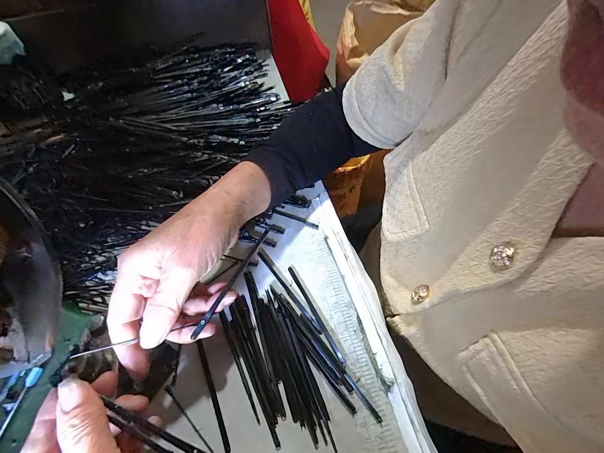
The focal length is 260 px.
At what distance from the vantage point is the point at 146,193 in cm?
29.1

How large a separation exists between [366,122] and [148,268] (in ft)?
0.793

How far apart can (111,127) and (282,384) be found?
0.389 m

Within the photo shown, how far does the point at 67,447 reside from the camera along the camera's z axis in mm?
132

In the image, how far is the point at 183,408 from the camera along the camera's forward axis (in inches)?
8.24

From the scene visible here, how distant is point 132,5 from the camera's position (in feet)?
1.360

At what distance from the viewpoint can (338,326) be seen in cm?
23.6

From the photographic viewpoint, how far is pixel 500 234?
17.3 centimetres

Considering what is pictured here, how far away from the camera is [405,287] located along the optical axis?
0.244 metres

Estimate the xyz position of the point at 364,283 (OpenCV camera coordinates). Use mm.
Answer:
(60, 55, 253)

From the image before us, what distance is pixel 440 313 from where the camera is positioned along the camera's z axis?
0.214 metres

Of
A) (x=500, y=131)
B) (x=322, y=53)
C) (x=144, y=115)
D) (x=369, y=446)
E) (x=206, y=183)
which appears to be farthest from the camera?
(x=322, y=53)

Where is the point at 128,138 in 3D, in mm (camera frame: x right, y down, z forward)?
(-223, -113, 334)

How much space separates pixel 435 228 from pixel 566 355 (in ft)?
0.329

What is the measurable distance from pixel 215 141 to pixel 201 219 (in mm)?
171

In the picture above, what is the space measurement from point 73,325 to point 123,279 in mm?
101

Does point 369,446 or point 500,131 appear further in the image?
point 369,446

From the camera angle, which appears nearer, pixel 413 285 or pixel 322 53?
pixel 413 285

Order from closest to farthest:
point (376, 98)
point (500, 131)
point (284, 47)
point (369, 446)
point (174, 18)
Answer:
point (500, 131) < point (369, 446) < point (376, 98) < point (174, 18) < point (284, 47)

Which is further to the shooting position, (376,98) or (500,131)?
(376,98)

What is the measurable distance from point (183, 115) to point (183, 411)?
34.9cm

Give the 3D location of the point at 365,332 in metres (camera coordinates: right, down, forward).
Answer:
(0.056, 0.093, 0.229)

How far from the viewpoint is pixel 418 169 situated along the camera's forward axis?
0.705ft
